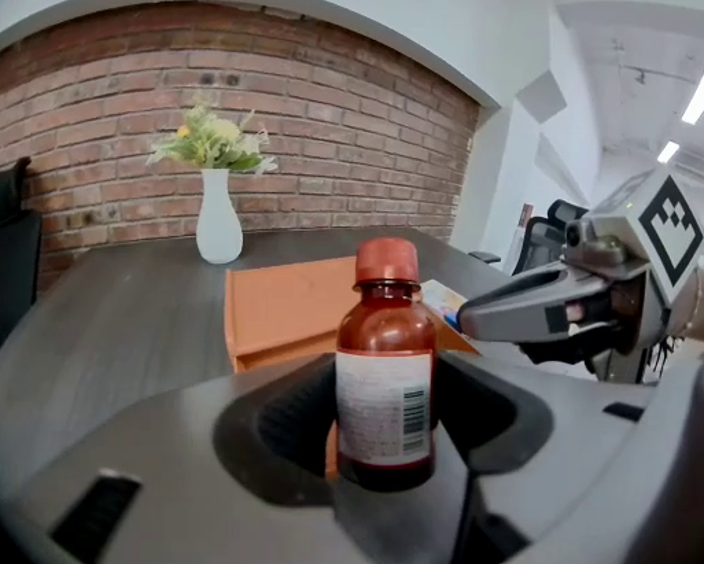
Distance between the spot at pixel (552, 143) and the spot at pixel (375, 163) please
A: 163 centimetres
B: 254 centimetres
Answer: A
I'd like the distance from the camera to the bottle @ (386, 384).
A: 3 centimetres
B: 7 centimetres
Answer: B
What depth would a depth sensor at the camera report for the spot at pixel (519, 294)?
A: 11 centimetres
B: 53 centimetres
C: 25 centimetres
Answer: A
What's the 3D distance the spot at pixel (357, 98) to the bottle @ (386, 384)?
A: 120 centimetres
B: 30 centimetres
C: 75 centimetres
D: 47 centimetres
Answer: C
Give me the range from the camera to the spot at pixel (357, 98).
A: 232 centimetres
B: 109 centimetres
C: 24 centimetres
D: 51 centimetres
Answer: D
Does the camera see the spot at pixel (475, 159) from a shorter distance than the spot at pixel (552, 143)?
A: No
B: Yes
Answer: B
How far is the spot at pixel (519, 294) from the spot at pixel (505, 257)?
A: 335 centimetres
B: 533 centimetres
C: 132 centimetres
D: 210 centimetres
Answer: C
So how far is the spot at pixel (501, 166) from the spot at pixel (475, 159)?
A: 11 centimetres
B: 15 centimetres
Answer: B
